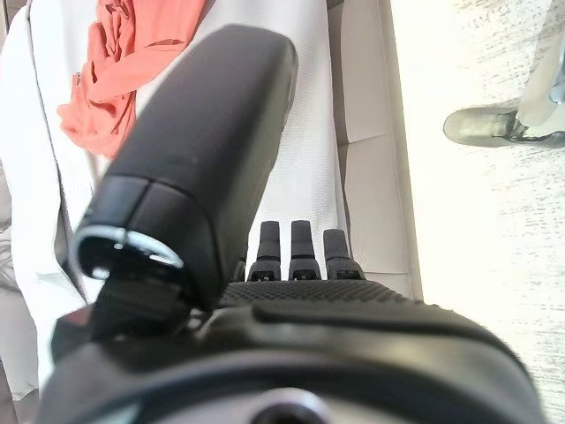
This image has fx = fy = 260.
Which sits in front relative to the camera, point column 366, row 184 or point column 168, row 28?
point column 168, row 28
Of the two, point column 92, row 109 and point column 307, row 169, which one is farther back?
point column 92, row 109
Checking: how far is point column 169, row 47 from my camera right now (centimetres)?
42.0 cm
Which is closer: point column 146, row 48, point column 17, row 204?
point column 146, row 48
